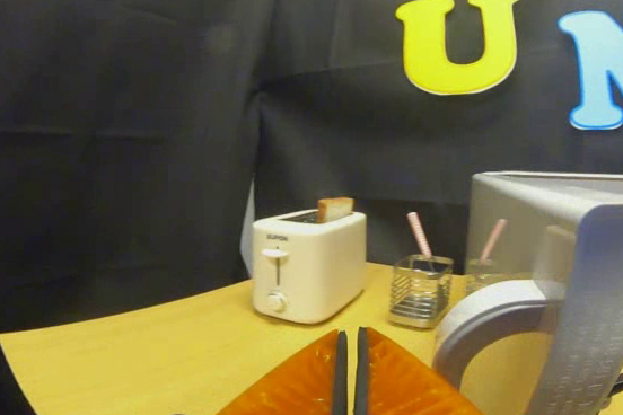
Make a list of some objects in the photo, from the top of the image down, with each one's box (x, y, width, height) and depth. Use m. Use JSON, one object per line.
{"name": "white toaster", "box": [252, 210, 115, 114], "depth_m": 0.501}
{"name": "wire mesh cup", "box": [388, 255, 66, 73], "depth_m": 0.513}

